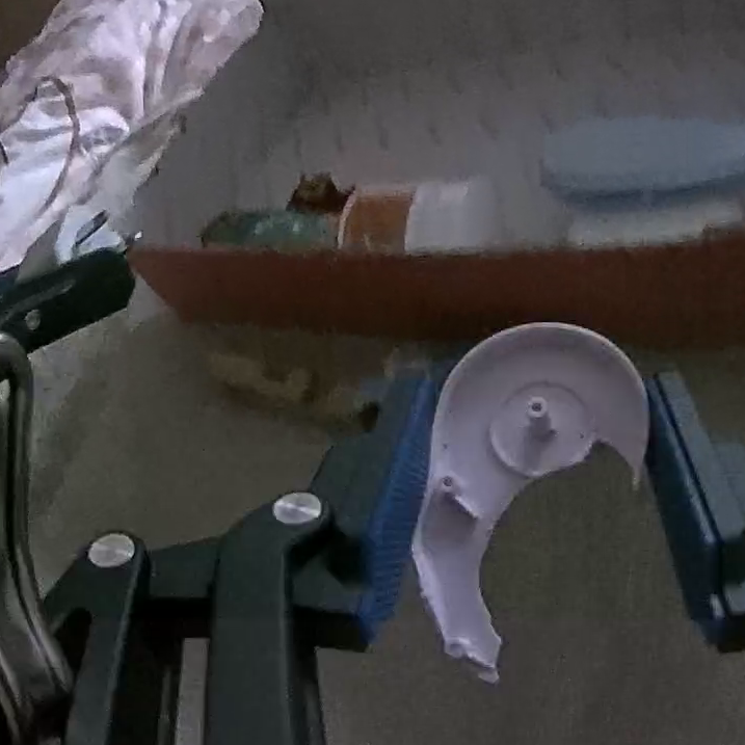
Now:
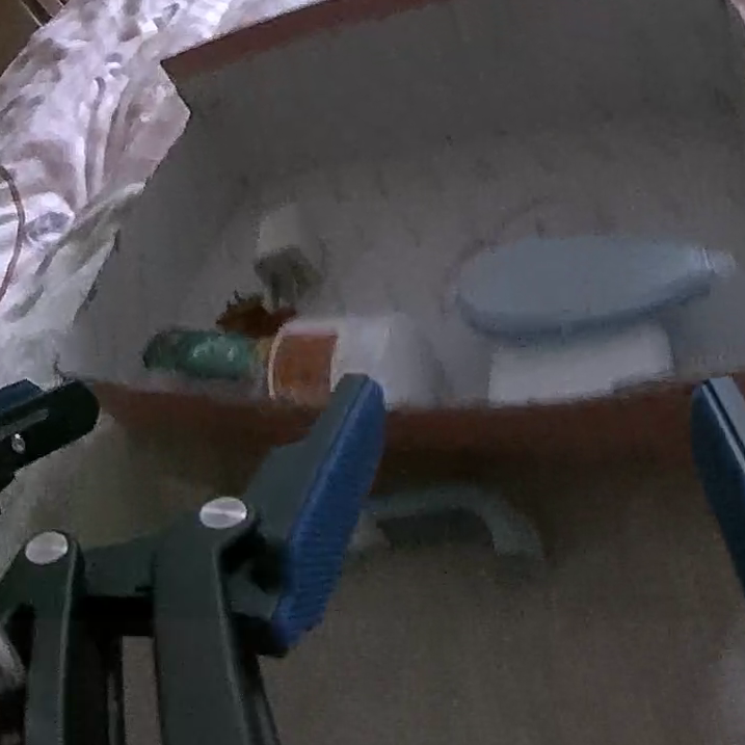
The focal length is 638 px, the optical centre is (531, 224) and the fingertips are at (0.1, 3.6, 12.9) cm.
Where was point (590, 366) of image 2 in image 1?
[673, 220]
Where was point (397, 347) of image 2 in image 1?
[475, 206]
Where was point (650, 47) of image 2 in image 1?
out of view
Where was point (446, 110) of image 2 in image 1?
[522, 14]
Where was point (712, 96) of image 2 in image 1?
out of view
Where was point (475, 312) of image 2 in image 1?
[555, 174]
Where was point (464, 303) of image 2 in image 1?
[544, 169]
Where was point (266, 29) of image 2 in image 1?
out of view
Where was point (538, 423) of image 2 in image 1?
[623, 265]
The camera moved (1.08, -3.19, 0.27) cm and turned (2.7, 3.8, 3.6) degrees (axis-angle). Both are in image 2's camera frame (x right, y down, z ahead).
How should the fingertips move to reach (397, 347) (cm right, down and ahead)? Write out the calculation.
Same point in image 1: (475, 206)
Lens distortion: small
Without the rotation = (475, 206) rotated by (-2.7, -3.8, -3.6) degrees = (432, 241)
Shift in y = 241 - 347 = -106 px
Pixels from centre = 241 - 224 = 17 px
Depth = (focal length * move down - pixels from centre * move ahead) / shift = (638 * (-3.19) - 17 * 0.27) / (-106) = (-2035.22 - 4.59) / (-106) = -2039.81 / (-106) = 19.2 cm
Right of the camera ~ -4.2 cm
Down from the camera ~ 3.8 cm
Offset = (right, down, depth) - fingertips = (-4.2, 3.8, 19.2) - (0.1, 3.6, 12.9) = (-4.3, 0.2, 6.3) cm
Between the fingers? no
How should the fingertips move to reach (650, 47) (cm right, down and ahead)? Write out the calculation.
Same point in image 1: out of view, so can't triangulate
Depth ~ 25.5 cm
Right of the camera ~ 5.0 cm
Down from the camera ~ -7.4 cm
Offset = (right, down, depth) - fingertips = (5.0, -7.4, 25.5) - (0.1, 3.6, 12.9) = (4.9, -11.0, 12.6) cm
Between the fingers? no
